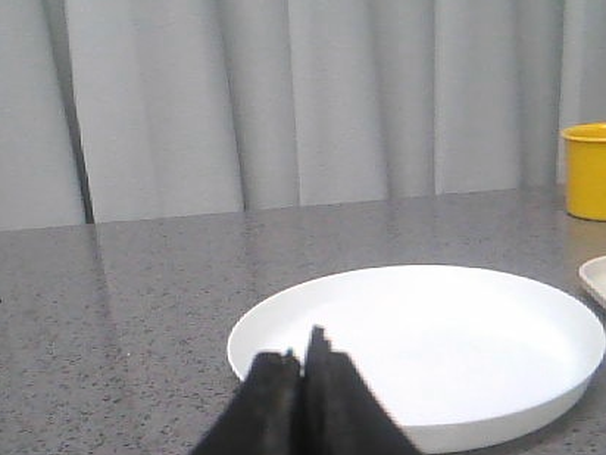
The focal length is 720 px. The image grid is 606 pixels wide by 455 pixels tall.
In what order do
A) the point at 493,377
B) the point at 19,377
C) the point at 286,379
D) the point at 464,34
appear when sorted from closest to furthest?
the point at 286,379 < the point at 493,377 < the point at 19,377 < the point at 464,34

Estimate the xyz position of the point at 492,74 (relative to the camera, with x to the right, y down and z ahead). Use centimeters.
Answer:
(17.8, -14.4, 68.5)

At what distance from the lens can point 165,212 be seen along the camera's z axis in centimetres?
72.2

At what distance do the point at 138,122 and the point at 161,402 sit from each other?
39.2 centimetres

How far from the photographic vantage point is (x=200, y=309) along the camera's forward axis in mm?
479

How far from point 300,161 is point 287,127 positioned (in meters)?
0.035

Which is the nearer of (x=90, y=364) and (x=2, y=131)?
(x=90, y=364)

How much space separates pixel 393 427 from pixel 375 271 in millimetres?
366

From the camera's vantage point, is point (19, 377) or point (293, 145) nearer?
point (19, 377)

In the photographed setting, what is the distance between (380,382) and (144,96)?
42.9 centimetres

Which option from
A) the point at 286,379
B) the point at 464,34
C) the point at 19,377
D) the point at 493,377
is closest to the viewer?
the point at 286,379

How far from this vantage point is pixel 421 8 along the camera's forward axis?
677 millimetres

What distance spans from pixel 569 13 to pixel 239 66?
0.311m

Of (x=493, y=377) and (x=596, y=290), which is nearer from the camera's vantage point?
(x=493, y=377)

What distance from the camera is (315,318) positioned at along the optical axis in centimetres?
42.9

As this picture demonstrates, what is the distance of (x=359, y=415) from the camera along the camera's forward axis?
93mm

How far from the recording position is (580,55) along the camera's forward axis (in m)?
0.674

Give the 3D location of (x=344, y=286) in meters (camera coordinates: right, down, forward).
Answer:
(0.026, 0.037, 0.451)

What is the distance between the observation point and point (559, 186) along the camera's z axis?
71.1 centimetres

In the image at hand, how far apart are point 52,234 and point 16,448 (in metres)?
0.409

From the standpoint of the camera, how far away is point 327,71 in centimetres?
68.2

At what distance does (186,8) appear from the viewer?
2.166 ft

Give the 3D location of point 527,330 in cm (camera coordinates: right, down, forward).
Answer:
(12.1, 5.6, 38.9)
